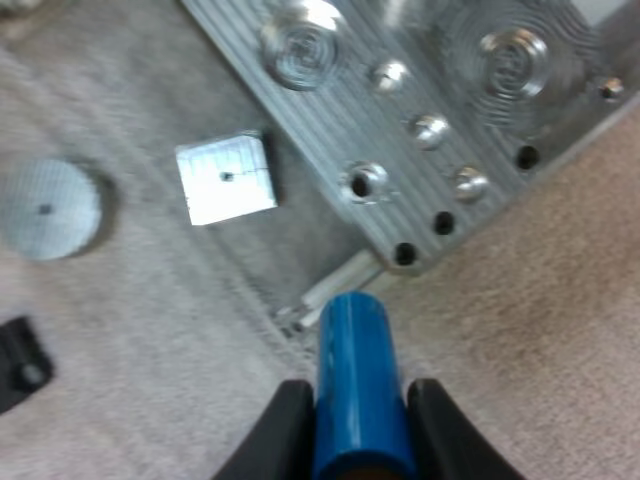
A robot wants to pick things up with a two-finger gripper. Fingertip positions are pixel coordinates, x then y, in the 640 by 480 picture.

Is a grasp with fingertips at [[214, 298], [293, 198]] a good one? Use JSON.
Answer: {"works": false, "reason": "slips"}

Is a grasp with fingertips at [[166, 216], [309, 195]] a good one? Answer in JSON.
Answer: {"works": true}

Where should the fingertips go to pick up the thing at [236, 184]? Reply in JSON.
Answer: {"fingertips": [[172, 195], [291, 166]]}

